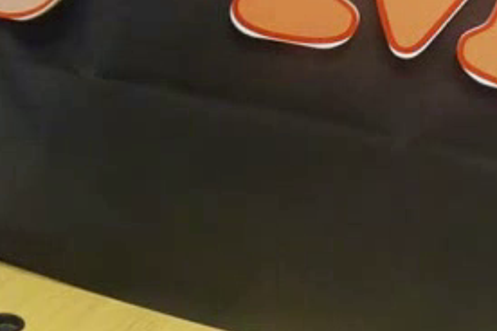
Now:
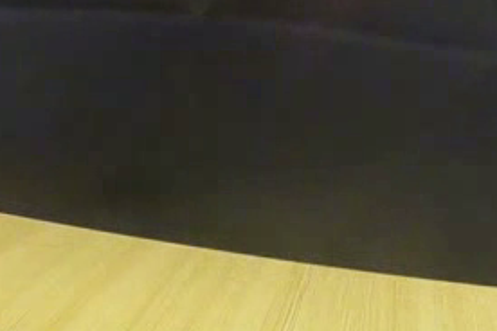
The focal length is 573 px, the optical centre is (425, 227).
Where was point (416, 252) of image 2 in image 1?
out of view
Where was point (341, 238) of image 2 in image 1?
out of view
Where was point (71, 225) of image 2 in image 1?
[202, 324]
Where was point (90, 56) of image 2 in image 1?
[265, 159]
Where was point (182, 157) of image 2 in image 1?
[355, 275]
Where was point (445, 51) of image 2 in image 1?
out of view
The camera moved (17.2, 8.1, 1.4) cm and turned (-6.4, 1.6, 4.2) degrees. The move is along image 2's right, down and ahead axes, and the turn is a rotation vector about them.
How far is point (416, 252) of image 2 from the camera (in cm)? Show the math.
Match in image 1: out of view, so can't triangulate
Depth by eye ≈ 64.0 cm
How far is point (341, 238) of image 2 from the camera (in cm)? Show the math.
Match in image 1: out of view, so can't triangulate
Depth by eye ≈ 62.8 cm
